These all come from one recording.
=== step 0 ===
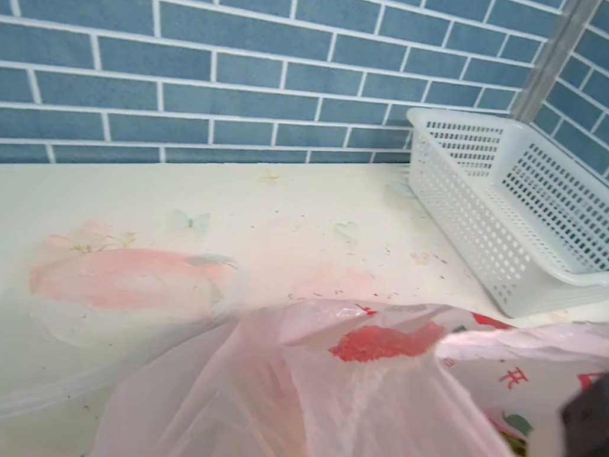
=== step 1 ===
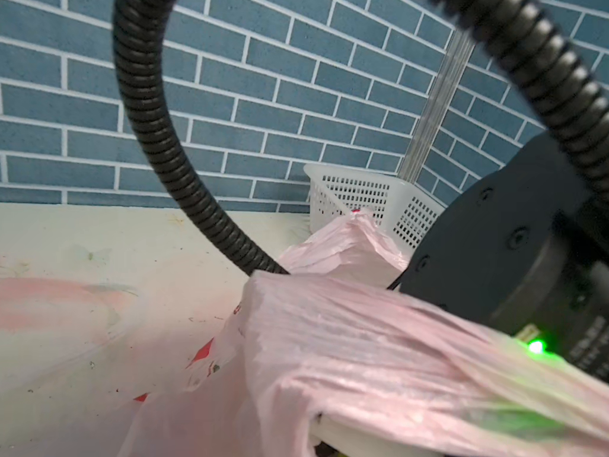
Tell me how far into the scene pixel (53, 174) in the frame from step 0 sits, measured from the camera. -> The distance from the camera to pixel (53, 174) in the frame from step 0 is 49.3 centimeters.
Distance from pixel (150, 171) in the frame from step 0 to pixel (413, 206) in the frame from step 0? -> The estimated distance from pixel (150, 171) in the frame from step 0 to pixel (413, 206) in the frame from step 0 is 36.1 centimeters.
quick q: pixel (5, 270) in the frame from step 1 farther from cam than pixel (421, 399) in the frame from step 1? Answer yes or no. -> Yes.
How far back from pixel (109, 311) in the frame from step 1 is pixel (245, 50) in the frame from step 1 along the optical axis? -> Compared with pixel (109, 311) in the frame from step 1, pixel (245, 50) in the frame from step 1 is farther from the lens by 19.6 centimeters.
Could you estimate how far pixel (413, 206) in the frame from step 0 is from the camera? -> Pixel (413, 206) in the frame from step 0 sits 59.6 centimeters from the camera.
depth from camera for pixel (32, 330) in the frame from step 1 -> The scene depth at pixel (32, 330) in the frame from step 1 is 38.7 centimeters.
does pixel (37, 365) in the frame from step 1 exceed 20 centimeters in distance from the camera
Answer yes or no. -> Yes.
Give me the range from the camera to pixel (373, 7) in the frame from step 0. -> The scene depth at pixel (373, 7) in the frame from step 0 is 56.3 centimeters.
